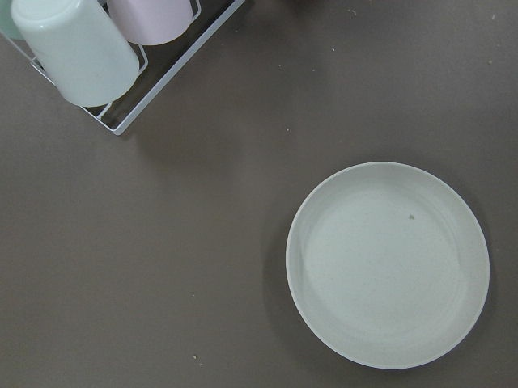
### Tell me the width of the plate seen at (x=387, y=258) in the real world. Use m.
0.203

### What's the distance between the cup rack seen at (x=163, y=61) and the plate seen at (x=387, y=258)? Use m.
0.328

